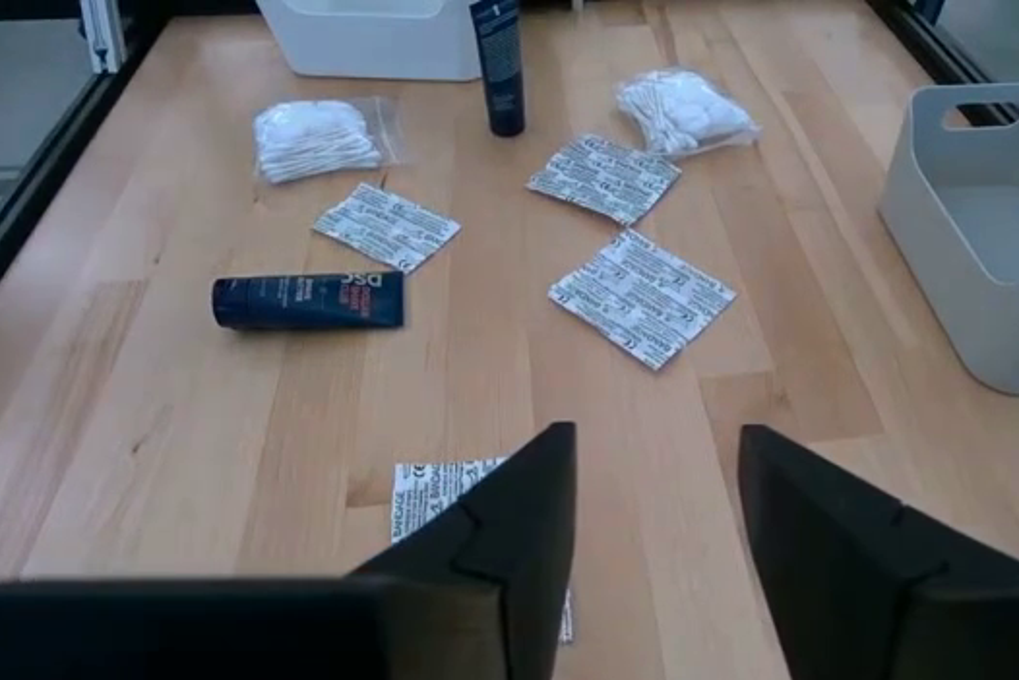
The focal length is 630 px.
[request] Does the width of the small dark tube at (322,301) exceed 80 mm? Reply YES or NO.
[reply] NO.
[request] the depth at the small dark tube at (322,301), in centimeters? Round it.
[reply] 37
